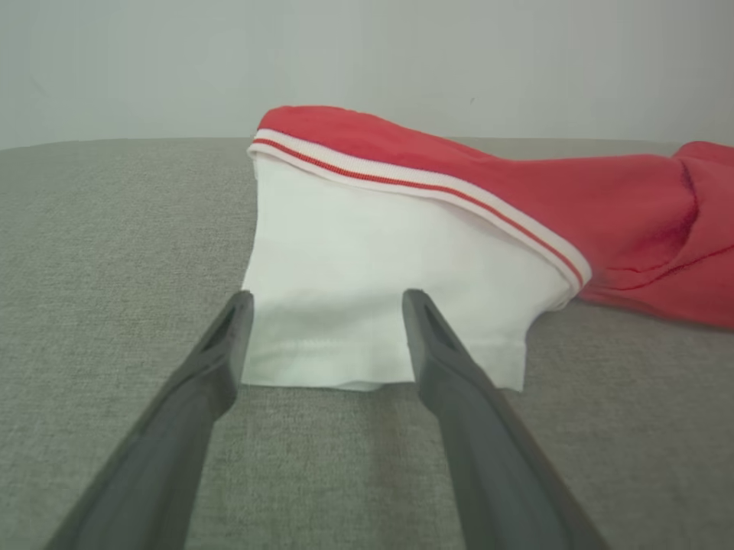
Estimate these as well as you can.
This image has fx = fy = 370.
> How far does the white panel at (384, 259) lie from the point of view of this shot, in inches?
Seen from the camera, the white panel at (384, 259) lies at a depth of 6.0 in.
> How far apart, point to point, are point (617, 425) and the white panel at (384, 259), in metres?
Between point (617, 425) and the white panel at (384, 259), the distance is 0.106 m.
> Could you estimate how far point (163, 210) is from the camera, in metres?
The z-distance from the camera to point (163, 210) is 0.225 m.
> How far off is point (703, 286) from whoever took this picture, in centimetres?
The estimated depth of point (703, 286) from the camera is 17.5 cm.
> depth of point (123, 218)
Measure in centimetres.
The depth of point (123, 218) is 21.7 cm.
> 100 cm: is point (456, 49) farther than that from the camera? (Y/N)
N
